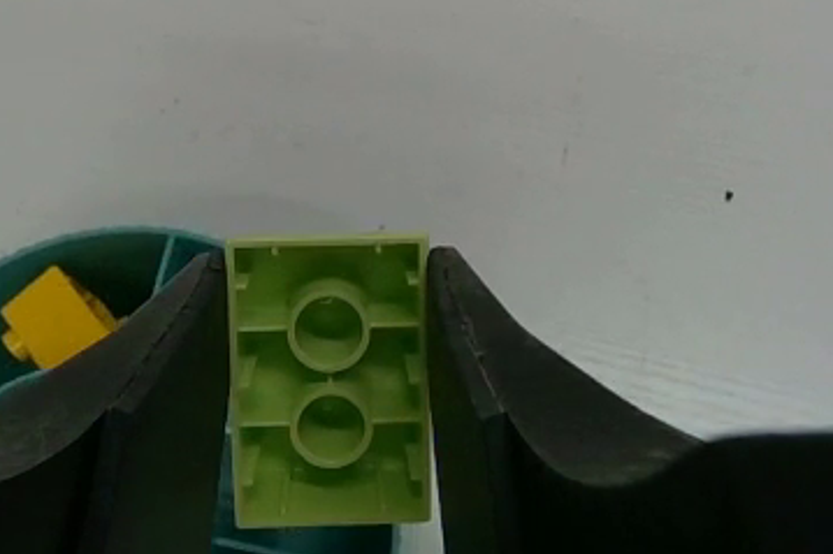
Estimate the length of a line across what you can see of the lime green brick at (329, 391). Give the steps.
Real span: about 4.5 cm
Edge pixels: (326, 238), (332, 523)
Span in pixels = sqrt((332 - 326)^2 + (523 - 238)^2) = 285 px
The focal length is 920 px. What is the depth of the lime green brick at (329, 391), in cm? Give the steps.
Distance from the camera = focal length * real span / span in pixels = 920 * 4.5 / 285 = 14.5 cm
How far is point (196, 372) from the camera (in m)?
0.111
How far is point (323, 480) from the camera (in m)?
0.147
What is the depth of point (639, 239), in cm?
33.7
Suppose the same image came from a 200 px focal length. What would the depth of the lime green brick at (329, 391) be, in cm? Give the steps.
Distance from the camera = focal length * real span / span in pixels = 200 * 4.5 / 285 = 3.2 cm
